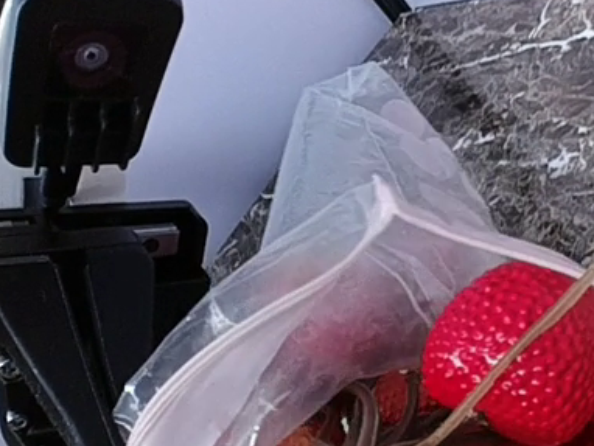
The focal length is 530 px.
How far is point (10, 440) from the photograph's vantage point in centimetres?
13.7

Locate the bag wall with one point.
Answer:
(317, 285)

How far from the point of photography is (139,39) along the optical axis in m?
0.103

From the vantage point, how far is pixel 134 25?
0.100 metres

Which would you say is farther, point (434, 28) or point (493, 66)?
point (434, 28)

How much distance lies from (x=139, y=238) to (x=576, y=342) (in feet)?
0.382

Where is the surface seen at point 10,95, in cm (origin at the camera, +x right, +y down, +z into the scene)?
(-6.0, -2.6, 9.9)

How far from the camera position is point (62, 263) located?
13.3 cm

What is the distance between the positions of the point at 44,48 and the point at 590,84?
427mm

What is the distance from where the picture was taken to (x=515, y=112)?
439 millimetres

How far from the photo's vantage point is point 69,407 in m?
0.105

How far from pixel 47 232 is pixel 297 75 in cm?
64.8

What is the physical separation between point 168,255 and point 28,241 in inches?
1.97

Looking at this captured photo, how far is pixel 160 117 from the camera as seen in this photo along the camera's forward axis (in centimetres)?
66.7

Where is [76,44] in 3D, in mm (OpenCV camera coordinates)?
(-45, -35, 97)

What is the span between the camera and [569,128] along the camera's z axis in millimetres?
383

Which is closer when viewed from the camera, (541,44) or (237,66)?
(541,44)

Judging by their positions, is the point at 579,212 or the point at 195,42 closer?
the point at 579,212
